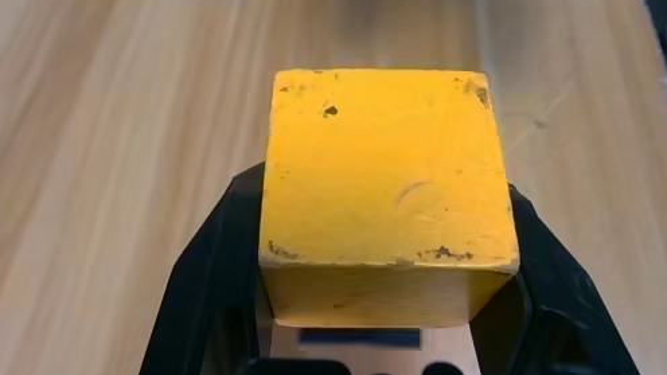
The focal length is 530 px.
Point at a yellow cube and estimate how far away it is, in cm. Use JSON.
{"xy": [382, 190], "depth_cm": 8.8}
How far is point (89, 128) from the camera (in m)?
0.283
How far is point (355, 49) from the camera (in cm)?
29.3
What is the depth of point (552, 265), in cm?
8.6
